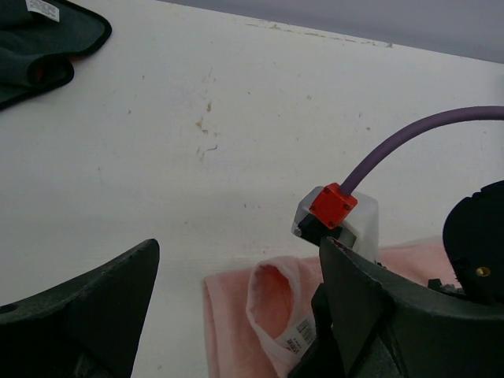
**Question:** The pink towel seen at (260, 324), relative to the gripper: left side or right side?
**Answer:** right

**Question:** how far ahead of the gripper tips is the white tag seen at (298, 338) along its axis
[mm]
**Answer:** about 5mm

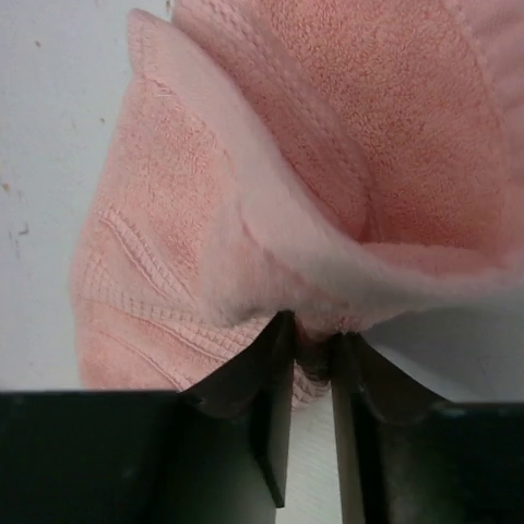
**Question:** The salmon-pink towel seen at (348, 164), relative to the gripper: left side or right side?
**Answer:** right

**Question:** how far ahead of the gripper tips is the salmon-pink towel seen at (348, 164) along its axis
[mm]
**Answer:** about 29mm

